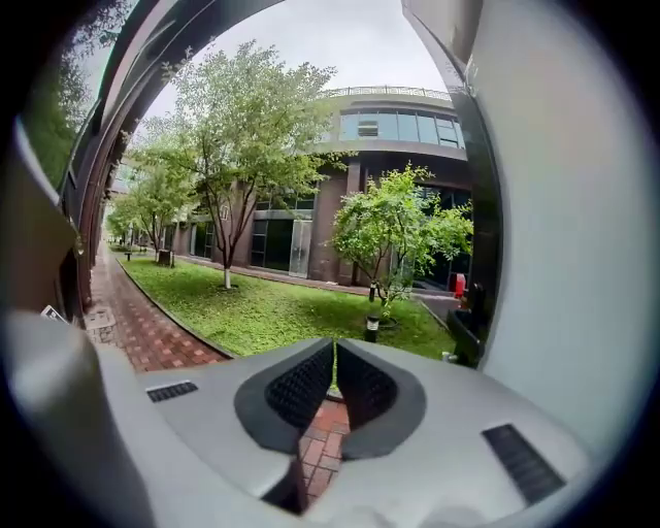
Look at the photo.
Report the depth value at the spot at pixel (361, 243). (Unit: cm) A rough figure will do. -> 220 centimetres
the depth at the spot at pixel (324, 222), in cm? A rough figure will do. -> 637 centimetres
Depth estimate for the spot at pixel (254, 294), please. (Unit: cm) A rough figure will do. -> 356 centimetres
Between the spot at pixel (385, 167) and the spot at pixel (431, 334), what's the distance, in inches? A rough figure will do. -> 237 inches
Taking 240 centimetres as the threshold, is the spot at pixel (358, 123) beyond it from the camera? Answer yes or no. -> yes
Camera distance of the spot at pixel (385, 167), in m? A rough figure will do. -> 5.51 metres
